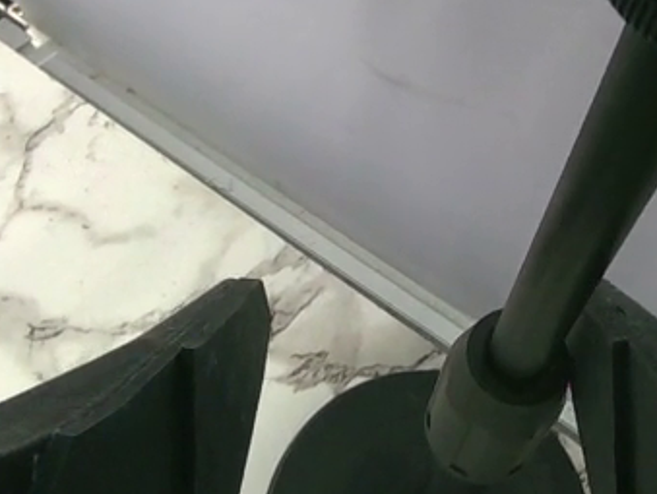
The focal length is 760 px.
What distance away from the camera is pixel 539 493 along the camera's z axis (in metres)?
0.25

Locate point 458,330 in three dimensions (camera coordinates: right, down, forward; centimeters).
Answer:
(5.2, 3.3, 30.2)

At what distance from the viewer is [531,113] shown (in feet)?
0.76

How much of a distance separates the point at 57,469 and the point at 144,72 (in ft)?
1.03

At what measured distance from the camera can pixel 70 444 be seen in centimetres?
7.9

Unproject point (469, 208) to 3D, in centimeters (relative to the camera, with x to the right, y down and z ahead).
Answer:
(5.4, -1.5, 28.6)

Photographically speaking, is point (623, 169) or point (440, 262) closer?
point (623, 169)

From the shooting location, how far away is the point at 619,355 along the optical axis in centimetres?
10.4

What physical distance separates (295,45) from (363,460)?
153 mm

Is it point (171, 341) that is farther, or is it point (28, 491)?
point (171, 341)

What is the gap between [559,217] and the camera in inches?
3.81

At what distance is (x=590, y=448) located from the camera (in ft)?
0.41

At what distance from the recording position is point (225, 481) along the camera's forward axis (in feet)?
0.42

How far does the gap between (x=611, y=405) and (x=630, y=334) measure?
0.043ft

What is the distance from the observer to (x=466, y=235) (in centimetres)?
29.8

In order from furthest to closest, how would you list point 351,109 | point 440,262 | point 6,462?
point 440,262 → point 351,109 → point 6,462

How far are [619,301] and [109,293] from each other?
23.0 cm

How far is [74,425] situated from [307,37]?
0.22m

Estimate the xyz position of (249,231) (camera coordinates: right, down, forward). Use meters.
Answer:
(-0.032, -0.007, 0.323)

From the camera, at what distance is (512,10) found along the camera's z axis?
21.1cm

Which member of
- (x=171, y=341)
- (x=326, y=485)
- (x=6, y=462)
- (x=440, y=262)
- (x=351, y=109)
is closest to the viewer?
(x=6, y=462)

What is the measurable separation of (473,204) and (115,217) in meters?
0.15
